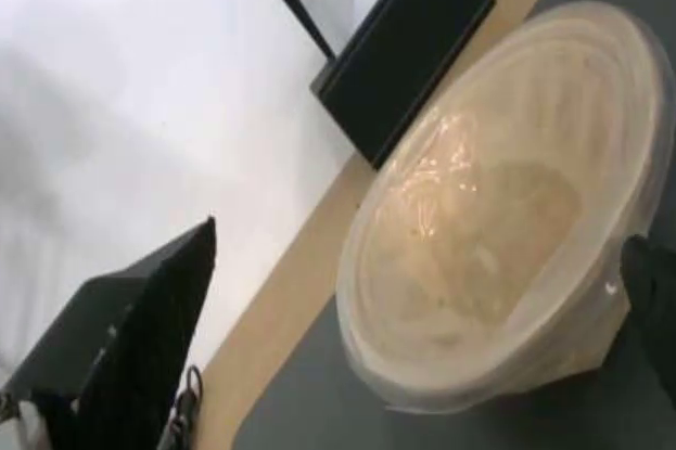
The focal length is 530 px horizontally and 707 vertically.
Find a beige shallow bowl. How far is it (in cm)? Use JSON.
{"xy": [480, 291], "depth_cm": 23.9}
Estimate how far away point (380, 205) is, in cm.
30.3
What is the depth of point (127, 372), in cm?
8.7
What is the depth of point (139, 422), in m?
0.093
